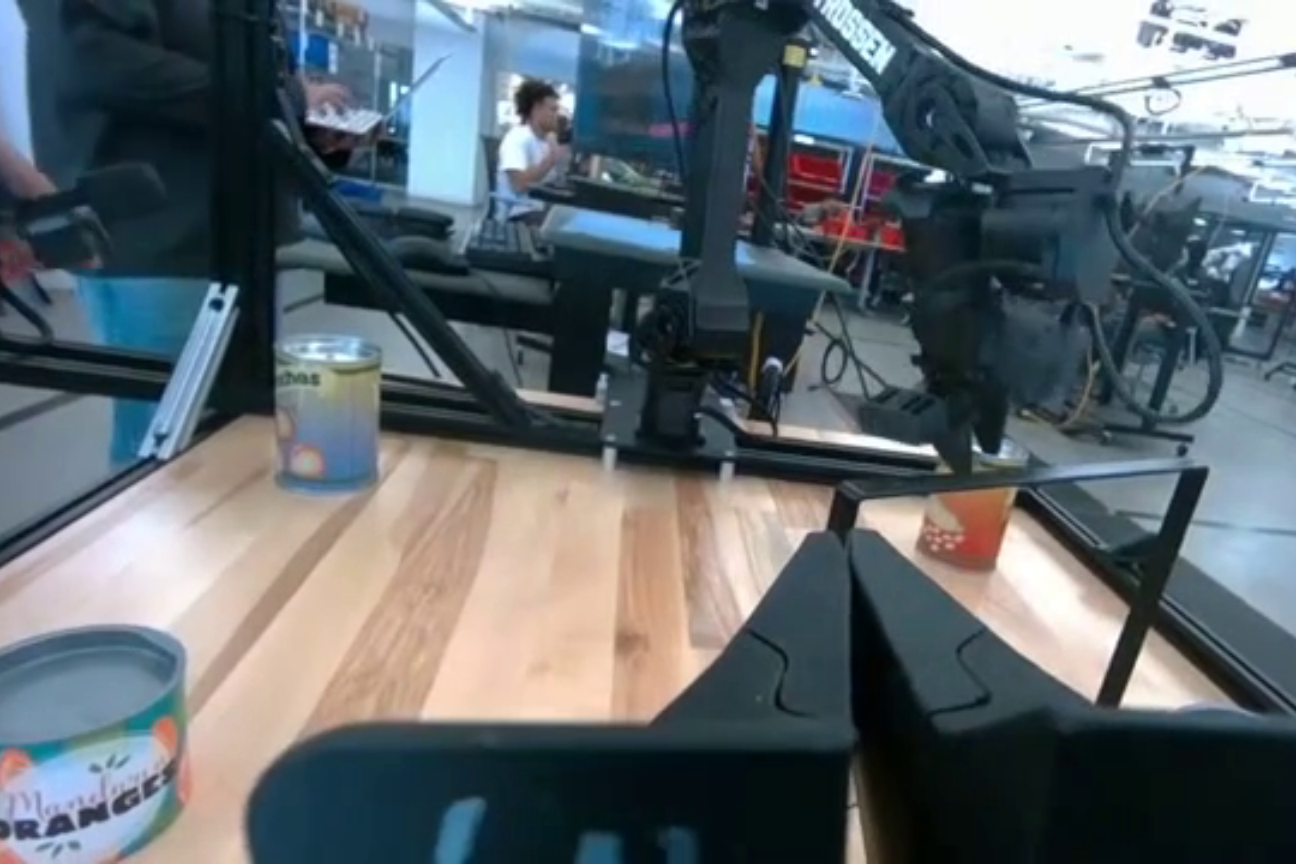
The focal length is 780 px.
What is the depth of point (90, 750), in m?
0.254
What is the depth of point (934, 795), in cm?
6.3
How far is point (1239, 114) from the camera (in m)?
5.055
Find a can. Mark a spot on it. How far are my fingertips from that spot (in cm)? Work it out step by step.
Where the fingertips would meet: at (826, 570), depth ≈ 10.9 cm
Can: at (327, 363), depth ≈ 53.6 cm
Forward = object depth - fingertip depth = 53.6 - 10.9 = 42.7 cm
Right of the fingertips ≈ -30.4 cm
Down from the fingertips ≈ -7.0 cm
Straight-line distance = √(forward² + right² + down²) = √(42.7² + (-30.4)² + (-7.0)²) = 52.9 cm
